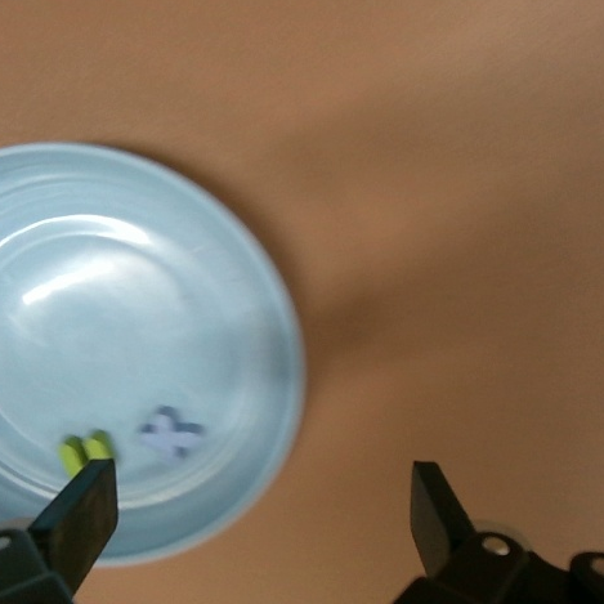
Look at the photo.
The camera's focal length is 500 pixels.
Need depth of the blue plate at 68,291 from the camera. I need it in m. Answer in a sentence. The camera sees the blue plate at 68,291 at a depth of 0.23 metres.
Sideways and up-down adjustment to point the claw at the blue plate at 68,291? I need it in m. Answer in a sentence. The end effector points straight at the blue plate at 68,291 after shifting 0.10 metres to the left and 0.06 metres up.
